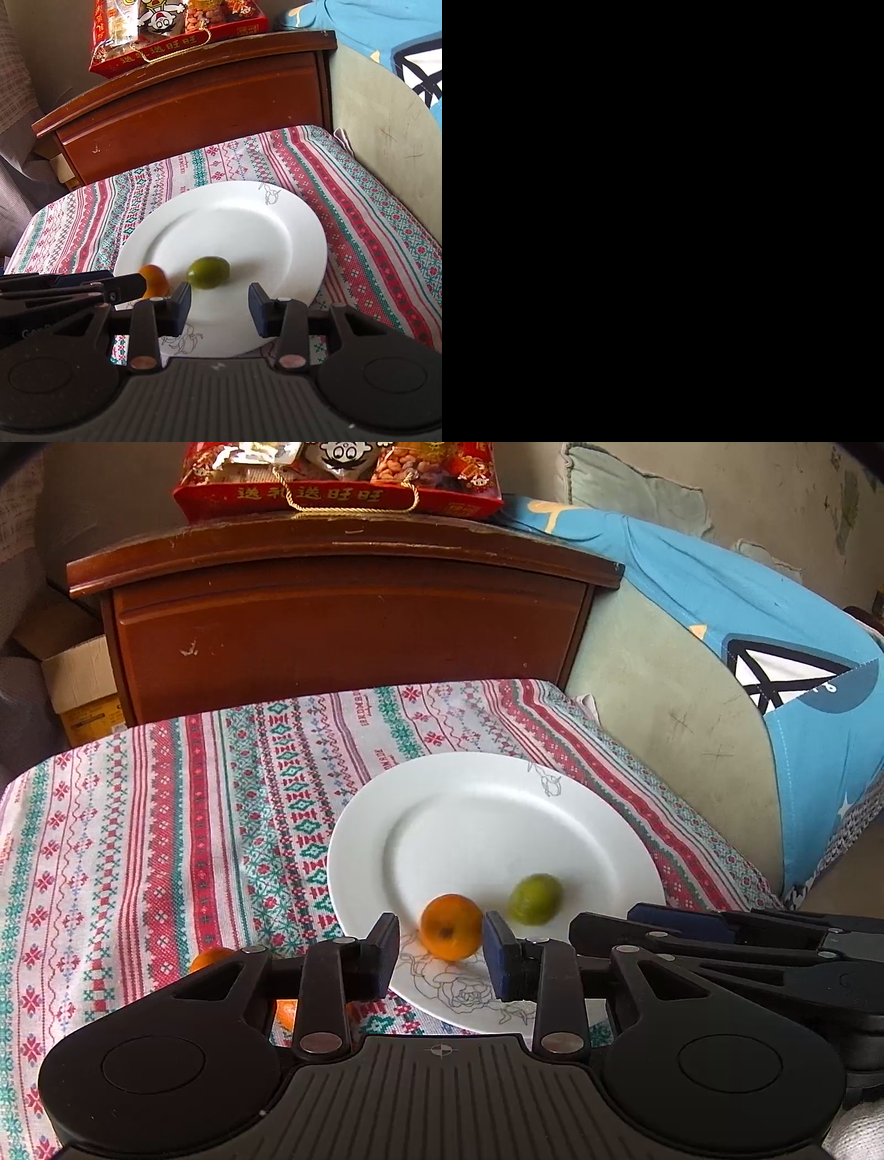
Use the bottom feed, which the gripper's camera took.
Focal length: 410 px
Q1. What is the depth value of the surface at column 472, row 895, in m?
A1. 0.227 meters.

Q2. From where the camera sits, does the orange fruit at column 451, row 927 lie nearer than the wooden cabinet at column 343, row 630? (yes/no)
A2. Yes.

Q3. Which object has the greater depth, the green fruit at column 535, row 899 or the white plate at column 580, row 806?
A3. The white plate.

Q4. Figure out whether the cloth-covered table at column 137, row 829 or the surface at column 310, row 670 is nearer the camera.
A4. The cloth-covered table at column 137, row 829.

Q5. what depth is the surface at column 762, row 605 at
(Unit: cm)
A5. 21.5 centimeters.

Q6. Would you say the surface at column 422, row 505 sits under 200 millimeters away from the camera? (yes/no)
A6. No.

